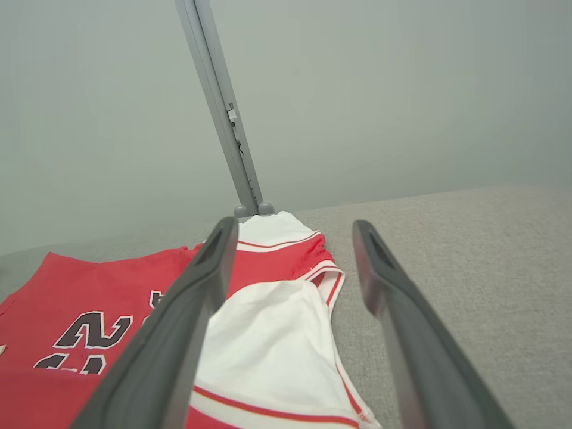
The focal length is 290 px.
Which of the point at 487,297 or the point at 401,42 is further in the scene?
the point at 401,42

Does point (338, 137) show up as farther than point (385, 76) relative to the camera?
Yes

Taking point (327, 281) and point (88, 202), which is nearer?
point (327, 281)

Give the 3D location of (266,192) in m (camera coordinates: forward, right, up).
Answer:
(0.773, -0.053, 0.060)

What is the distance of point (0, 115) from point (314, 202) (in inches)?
33.93

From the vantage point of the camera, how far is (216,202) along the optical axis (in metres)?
0.806

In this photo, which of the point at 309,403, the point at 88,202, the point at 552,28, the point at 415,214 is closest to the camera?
the point at 309,403

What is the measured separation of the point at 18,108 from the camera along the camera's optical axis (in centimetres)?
74.8

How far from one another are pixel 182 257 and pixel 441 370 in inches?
14.02

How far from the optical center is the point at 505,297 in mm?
228

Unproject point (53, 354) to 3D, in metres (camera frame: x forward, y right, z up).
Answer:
(0.281, -0.224, -0.134)

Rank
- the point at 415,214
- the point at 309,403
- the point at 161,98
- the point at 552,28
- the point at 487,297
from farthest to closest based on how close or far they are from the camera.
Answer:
the point at 161,98 > the point at 552,28 > the point at 415,214 > the point at 487,297 > the point at 309,403

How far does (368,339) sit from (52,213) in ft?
3.437

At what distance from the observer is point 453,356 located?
0.060m

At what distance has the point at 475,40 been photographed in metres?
0.532

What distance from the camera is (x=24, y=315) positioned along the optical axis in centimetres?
34.4

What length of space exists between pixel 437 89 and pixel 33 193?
1.135 m

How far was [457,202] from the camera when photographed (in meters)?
0.378

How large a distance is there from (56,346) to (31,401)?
2.37 inches

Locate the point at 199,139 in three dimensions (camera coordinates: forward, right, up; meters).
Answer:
(0.722, -0.212, 0.185)

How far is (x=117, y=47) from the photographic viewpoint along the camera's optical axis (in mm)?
641

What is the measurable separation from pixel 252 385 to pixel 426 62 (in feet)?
2.093

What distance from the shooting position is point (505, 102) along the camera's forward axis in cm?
57.5
